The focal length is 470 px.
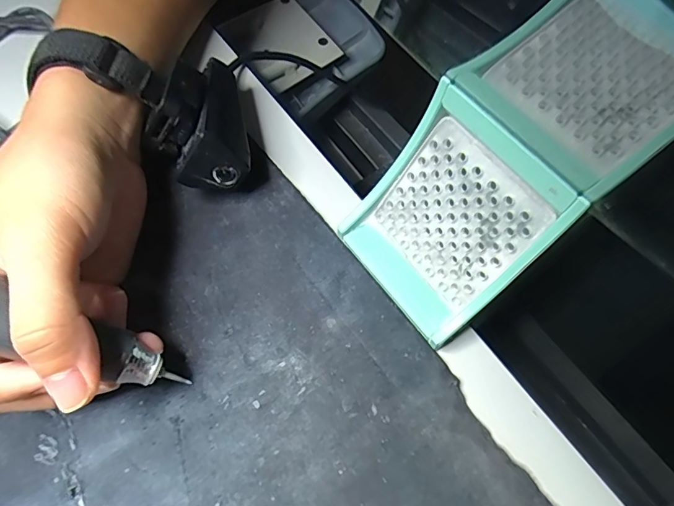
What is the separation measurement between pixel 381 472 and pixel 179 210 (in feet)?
0.533

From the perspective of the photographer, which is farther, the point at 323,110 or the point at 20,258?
the point at 323,110

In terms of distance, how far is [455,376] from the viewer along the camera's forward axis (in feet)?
0.689

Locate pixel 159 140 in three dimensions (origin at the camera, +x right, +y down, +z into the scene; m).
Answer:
(-0.086, -0.054, 0.225)

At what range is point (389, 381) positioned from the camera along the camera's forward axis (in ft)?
0.681

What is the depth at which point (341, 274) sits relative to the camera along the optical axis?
0.229 metres

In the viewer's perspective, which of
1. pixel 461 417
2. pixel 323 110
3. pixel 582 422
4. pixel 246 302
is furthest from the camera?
pixel 323 110

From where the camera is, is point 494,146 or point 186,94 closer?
point 494,146

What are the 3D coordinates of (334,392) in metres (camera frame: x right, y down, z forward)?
(-0.001, 0.062, 0.207)

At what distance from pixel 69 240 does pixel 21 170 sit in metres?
0.033

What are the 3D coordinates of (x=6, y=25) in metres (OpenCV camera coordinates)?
(-0.222, -0.153, 0.312)

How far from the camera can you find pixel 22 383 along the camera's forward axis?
0.543 ft

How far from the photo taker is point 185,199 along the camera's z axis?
25.0 cm

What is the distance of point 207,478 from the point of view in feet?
0.641

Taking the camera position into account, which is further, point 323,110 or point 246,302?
point 323,110

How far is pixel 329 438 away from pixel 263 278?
0.080 m

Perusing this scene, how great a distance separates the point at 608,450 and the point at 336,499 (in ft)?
0.666

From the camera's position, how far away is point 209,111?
0.220m

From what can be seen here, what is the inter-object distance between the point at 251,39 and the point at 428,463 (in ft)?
1.165

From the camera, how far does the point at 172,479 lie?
0.643 ft

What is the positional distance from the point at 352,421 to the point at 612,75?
0.176 m

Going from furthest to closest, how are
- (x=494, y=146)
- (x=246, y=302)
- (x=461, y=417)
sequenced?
(x=246, y=302), (x=461, y=417), (x=494, y=146)

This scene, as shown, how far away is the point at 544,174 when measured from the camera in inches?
6.64
